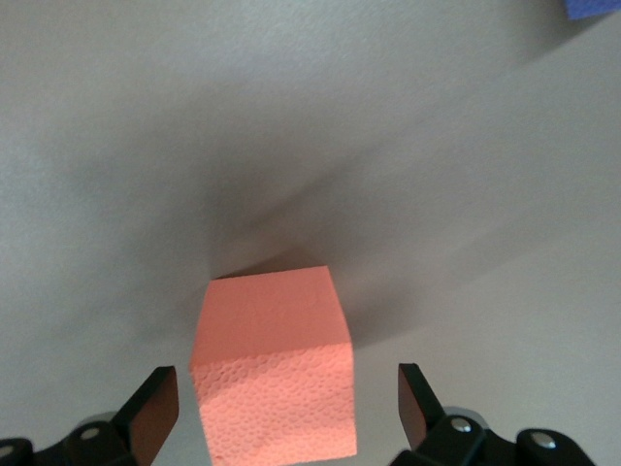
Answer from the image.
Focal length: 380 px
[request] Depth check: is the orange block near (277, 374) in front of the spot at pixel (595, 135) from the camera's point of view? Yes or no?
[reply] Yes.
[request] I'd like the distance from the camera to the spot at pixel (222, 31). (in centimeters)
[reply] 14.4 cm.
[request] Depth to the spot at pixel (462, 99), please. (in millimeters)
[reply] 163 mm.
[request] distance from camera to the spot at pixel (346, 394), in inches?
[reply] 5.4 in.
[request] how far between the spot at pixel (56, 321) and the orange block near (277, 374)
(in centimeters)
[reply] 12.8 cm.
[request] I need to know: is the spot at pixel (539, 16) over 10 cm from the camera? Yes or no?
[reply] Yes.
